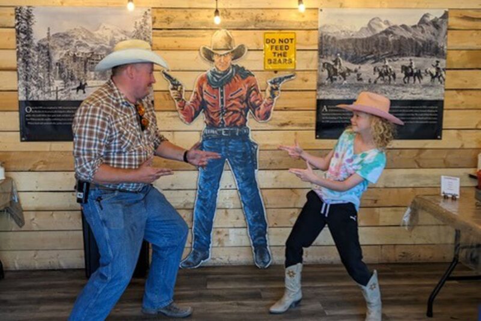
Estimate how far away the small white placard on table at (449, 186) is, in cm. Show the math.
Opposite edges: (450, 176), (450, 197)
Physical span ≈ 12.7 cm
Span in the image = 197 − 176 = 21 px
Focal length ≈ 540 px
Depth = focal length × physical span / span in the image = 540 × 12.7 / 21 = 326.6 cm
